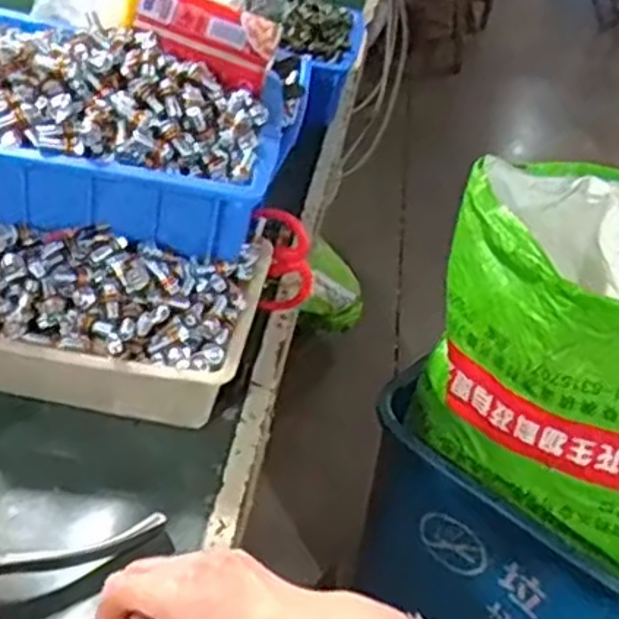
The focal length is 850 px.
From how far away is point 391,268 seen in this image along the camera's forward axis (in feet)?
6.63

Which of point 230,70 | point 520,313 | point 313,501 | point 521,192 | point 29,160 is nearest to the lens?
point 29,160

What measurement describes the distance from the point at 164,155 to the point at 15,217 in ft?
0.40

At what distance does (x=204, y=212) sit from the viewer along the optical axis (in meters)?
0.60

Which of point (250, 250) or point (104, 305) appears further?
point (250, 250)

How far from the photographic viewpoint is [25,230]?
2.002 feet

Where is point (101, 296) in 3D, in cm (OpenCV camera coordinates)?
(-14.2, -0.9, 58.4)

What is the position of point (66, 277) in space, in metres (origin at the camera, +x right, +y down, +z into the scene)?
(-0.166, -0.022, 0.586)

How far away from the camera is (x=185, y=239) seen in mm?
624

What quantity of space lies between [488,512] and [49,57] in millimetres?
712

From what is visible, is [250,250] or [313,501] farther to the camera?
[313,501]

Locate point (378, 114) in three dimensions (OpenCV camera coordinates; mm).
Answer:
(141, -398, 1722)

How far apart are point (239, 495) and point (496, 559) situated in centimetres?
56.5

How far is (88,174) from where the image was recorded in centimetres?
58.3

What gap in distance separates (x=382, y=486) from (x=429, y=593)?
6.36 inches

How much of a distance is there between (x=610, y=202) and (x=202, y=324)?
0.65 m

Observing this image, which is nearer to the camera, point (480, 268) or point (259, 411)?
point (259, 411)

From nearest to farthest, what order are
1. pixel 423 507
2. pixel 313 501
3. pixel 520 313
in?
pixel 520 313 → pixel 423 507 → pixel 313 501

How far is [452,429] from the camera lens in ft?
3.21

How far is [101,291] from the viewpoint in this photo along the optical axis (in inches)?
23.03

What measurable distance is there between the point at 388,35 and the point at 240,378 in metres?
1.17

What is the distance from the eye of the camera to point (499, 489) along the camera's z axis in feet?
3.15

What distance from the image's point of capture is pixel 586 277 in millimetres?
1129
